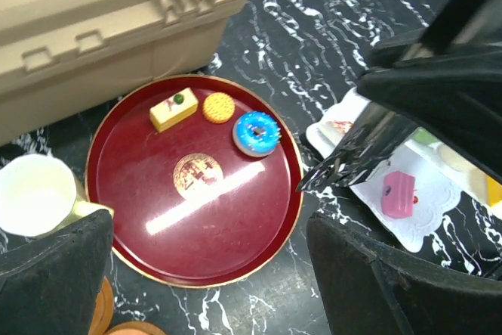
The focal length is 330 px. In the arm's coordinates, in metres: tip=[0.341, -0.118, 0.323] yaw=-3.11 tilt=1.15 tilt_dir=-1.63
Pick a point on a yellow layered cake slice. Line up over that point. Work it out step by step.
Yellow layered cake slice: pixel (178, 106)
Going straight down, the gripper lands at: (167, 248)
Gap right in the picture ≈ 0.006 m
Gap up in the picture ≈ 0.191 m
Picture right, in the arm's axes = (cos(yaw), sin(yaw)) = (cos(-3.11), sin(-3.11)) = (-1.000, -0.032)
Picture up, in the arm's axes = (-sin(yaw), cos(yaw)) = (0.032, -1.000)
Move = gap right × picture right + gap up × picture up = 0.006 × (-1.000, -0.032) + 0.191 × (0.032, -1.000) = (0.000, -0.191) m
New position = tip + move = (0.341, -0.118) + (0.000, -0.191) = (0.341, -0.309) m
Length of the move = √(0.000² + (-0.191)²) = 0.191 m
Lined up to begin with (within 0.02 m)? 0.191 ≥ 0.02, so no
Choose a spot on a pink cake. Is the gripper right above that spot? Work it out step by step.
Pink cake: pixel (398, 190)
Going straight down, the gripper lands at: (167, 248)
Gap right in the picture ≈ 0.340 m
Gap up in the picture ≈ 0.083 m
Picture right, in the arm's axes = (cos(yaw), sin(yaw)) = (cos(-3.11), sin(-3.11)) = (-1.000, -0.032)
Picture up, in the arm's axes = (-sin(yaw), cos(yaw)) = (0.032, -1.000)
Move = gap right × picture right + gap up × picture up = 0.340 × (-1.000, -0.032) + 0.083 × (0.032, -1.000) = (-0.337, -0.094) m
New position = tip + move = (0.341, -0.118) + (-0.337, -0.094) = (0.004, -0.212) m
Length of the move = √((-0.337)² + (-0.094)²) = 0.350 m
Lined up (within 0.02 m)? 0.350 ≥ 0.02, so no
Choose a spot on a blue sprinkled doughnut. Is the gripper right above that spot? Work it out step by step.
Blue sprinkled doughnut: pixel (256, 128)
Going straight down, the gripper lands at: (167, 248)
Gap right in the picture ≈ 0.120 m
Gap up in the picture ≈ 0.169 m
Picture right, in the arm's axes = (cos(yaw), sin(yaw)) = (cos(-3.11), sin(-3.11)) = (-1.000, -0.032)
Picture up, in the arm's axes = (-sin(yaw), cos(yaw)) = (0.032, -1.000)
Move = gap right × picture right + gap up × picture up = 0.120 × (-1.000, -0.032) + 0.169 × (0.032, -1.000) = (-0.115, -0.173) m
New position = tip + move = (0.341, -0.118) + (-0.115, -0.173) = (0.226, -0.291) m
Length of the move = √((-0.115)² + (-0.173)²) = 0.208 m
Lined up (within 0.02 m)? 0.208 ≥ 0.02, so no
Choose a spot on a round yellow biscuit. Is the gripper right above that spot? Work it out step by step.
Round yellow biscuit: pixel (218, 108)
Going straight down, the gripper lands at: (167, 248)
Gap right in the picture ≈ 0.068 m
Gap up in the picture ≈ 0.205 m
Picture right, in the arm's axes = (cos(yaw), sin(yaw)) = (cos(-3.11), sin(-3.11)) = (-1.000, -0.032)
Picture up, in the arm's axes = (-sin(yaw), cos(yaw)) = (0.032, -1.000)
Move = gap right × picture right + gap up × picture up = 0.068 × (-1.000, -0.032) + 0.205 × (0.032, -1.000) = (-0.061, -0.207) m
New position = tip + move = (0.341, -0.118) + (-0.061, -0.207) = (0.280, -0.325) m
Length of the move = √((-0.061)² + (-0.207)²) = 0.216 m
Lined up (within 0.02 m)? 0.216 ≥ 0.02, so no
